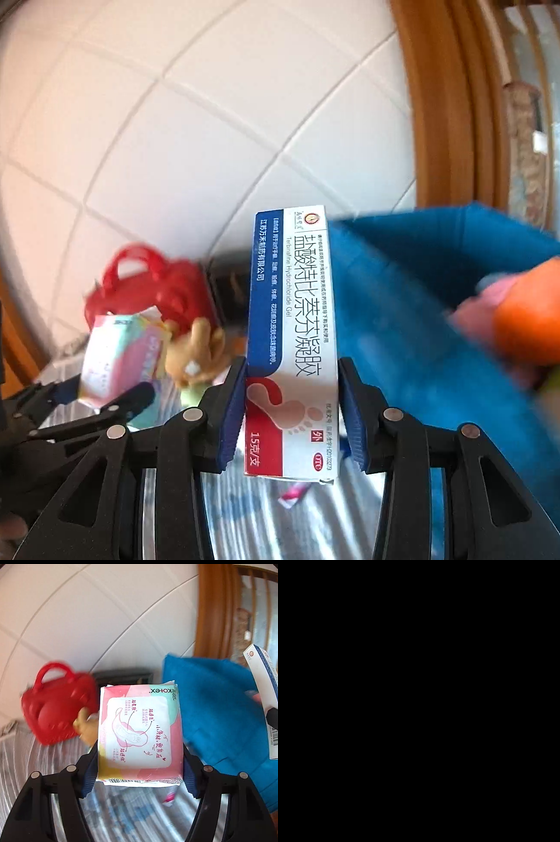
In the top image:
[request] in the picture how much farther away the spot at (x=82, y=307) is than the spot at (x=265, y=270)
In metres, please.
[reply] Looks like 0.581 m.
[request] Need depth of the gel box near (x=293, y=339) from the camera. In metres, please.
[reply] Roughly 0.108 m from the viewpoint.
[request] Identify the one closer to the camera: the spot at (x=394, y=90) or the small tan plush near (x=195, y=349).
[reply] The small tan plush near (x=195, y=349) is closer to the camera.
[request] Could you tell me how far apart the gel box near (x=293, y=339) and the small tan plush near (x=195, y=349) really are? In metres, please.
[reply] The distance is about 0.358 m.
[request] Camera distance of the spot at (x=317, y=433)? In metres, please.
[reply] The depth is 0.089 m.
